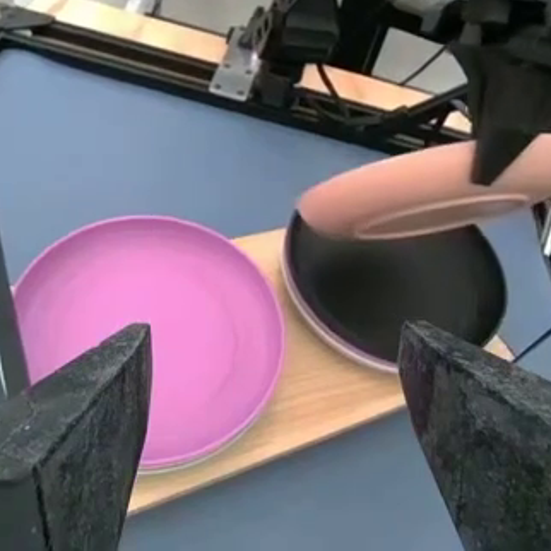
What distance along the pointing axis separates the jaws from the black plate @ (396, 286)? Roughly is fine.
358 mm
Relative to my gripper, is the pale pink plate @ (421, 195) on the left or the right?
Right
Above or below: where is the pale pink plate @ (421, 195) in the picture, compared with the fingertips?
Above
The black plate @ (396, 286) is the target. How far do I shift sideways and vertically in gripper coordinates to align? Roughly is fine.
Right by 131 mm, down by 146 mm
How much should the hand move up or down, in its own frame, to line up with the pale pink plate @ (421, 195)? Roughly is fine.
Down by 25 mm
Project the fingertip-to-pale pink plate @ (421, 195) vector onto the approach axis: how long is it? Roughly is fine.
213 mm
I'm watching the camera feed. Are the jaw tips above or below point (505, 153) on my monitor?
Below
